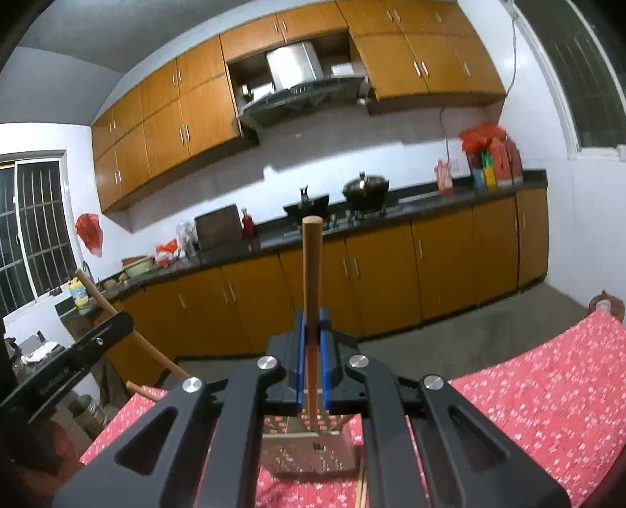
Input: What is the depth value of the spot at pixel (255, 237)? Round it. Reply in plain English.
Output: Estimated at 1.8 meters.
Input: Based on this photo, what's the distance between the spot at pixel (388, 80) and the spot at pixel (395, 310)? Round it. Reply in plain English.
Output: About 1.5 meters, straight-line.
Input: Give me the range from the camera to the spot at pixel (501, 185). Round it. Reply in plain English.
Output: Roughly 1.3 meters from the viewpoint.
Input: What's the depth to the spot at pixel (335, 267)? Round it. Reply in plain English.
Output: Somewhere near 1.3 meters.
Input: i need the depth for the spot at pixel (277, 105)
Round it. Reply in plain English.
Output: The spot at pixel (277, 105) sits about 1.3 meters away.
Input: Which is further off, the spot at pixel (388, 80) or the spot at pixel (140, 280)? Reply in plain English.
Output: It's the spot at pixel (140, 280).
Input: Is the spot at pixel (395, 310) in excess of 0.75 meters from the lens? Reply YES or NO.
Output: YES
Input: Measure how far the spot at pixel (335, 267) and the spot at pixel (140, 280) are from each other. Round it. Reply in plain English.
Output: They're about 1.5 meters apart.
